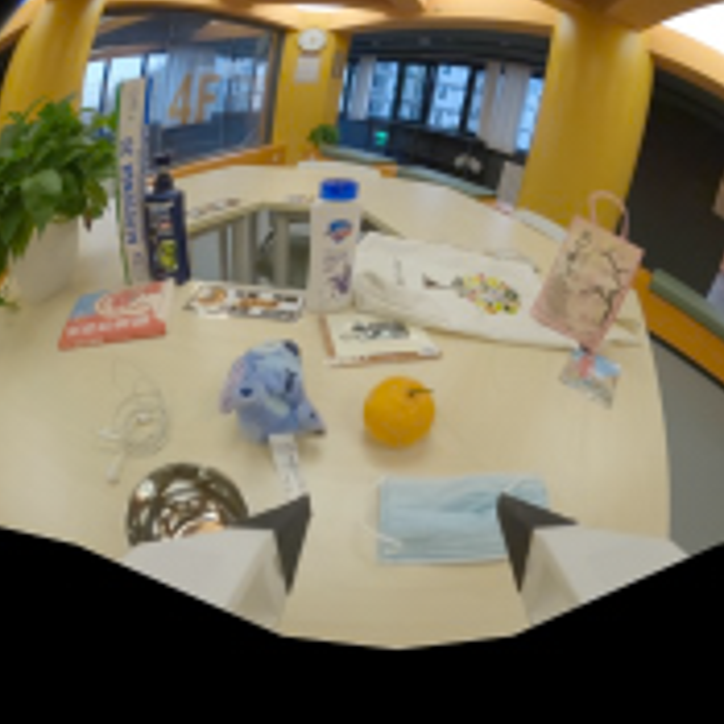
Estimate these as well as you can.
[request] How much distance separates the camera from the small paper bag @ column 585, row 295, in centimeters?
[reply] 54.4cm
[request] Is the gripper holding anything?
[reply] No, it looks empty.
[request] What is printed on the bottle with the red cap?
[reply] The white bottle's cap is blue, not red.
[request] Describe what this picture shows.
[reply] A gripper's two jaws reach over a light-coloured table holding a blue plush toy, an orange fruit, a face mask, a shiny metal bowl, bottles, a cloth bag and a leafy plant, in a room with yellow columns and windows.
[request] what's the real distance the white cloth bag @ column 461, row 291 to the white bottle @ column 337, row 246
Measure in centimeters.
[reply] 27.6cm
